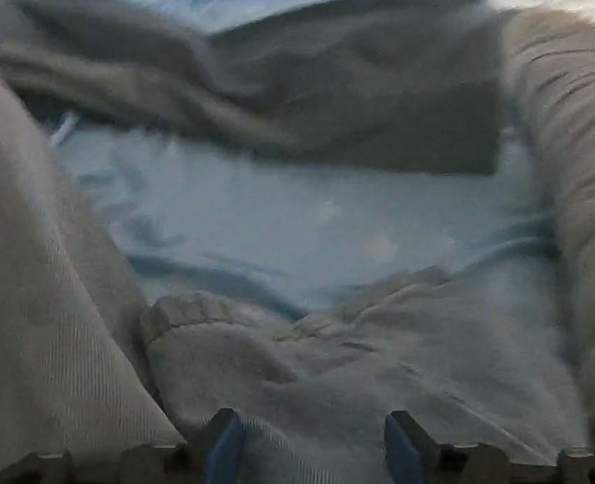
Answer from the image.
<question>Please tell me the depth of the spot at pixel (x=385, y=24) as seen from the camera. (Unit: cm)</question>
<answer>37 cm.</answer>
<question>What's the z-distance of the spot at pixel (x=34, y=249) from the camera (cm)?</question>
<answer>12 cm.</answer>
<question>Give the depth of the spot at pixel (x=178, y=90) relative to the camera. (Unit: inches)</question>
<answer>15 in.</answer>
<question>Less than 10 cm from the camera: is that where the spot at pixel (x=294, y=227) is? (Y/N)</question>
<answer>N.</answer>
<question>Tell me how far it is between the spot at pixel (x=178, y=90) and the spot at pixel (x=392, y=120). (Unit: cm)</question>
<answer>17 cm.</answer>
